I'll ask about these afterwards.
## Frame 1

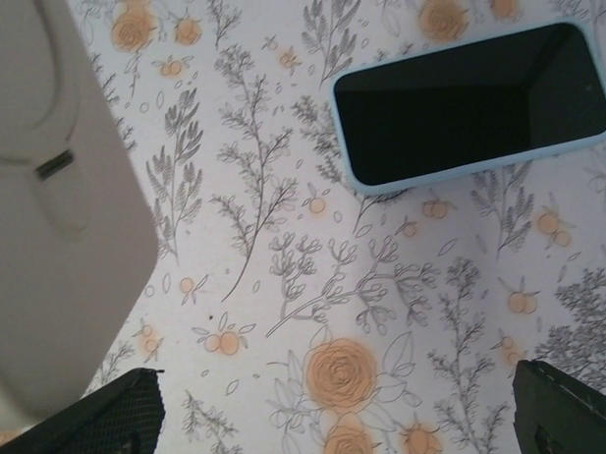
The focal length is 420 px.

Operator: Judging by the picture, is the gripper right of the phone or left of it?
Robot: Left
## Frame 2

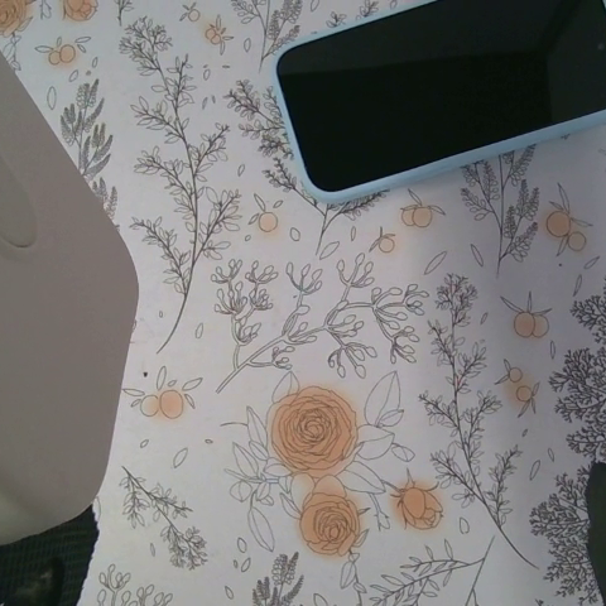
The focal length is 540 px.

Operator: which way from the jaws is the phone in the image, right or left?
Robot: Right
